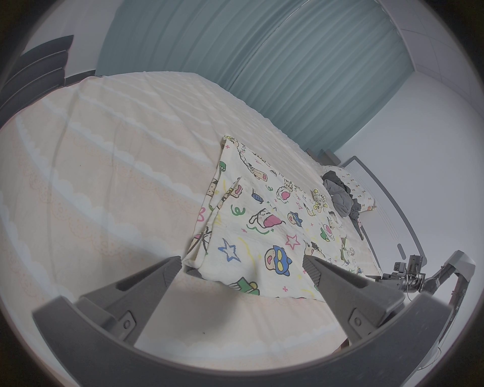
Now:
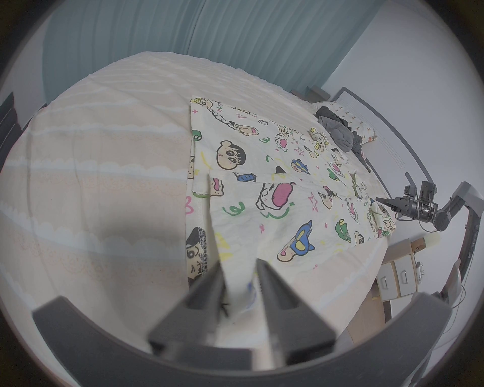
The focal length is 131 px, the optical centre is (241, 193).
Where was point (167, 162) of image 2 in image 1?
[190, 184]
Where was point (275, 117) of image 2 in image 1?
[286, 172]
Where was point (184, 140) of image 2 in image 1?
[208, 171]
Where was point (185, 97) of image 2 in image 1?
[218, 133]
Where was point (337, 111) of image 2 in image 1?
[344, 177]
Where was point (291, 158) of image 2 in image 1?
[288, 210]
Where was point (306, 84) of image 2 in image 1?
[322, 146]
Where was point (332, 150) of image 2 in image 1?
[329, 212]
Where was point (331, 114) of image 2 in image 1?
[337, 179]
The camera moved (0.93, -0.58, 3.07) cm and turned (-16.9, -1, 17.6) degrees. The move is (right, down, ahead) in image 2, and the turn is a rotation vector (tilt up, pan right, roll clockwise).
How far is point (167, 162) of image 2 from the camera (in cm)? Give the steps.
Match in image 1: (190, 184)
Lens distortion: too large to triangulate
Depth by eye ~ 13.2 cm
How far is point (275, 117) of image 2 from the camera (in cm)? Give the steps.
Match in image 1: (286, 172)
Lens distortion: too large to triangulate
Depth by eye ~ 36.5 cm
